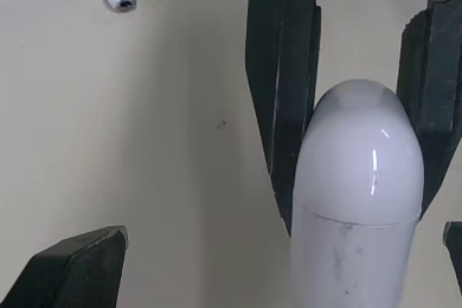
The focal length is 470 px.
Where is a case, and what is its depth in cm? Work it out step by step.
Position in the image: (357, 228)
Opposite edges: (293, 208), (418, 218)
Span in the image = √((418 - 293)² + (218 - 208)²) = 125 px
Physical span ≈ 2.2 cm
Depth = focal length · physical span / span in the image = 470 · 2.2 / 125 = 8.3 cm
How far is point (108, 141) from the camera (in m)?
0.18
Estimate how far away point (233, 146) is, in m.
0.18
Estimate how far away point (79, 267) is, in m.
0.08
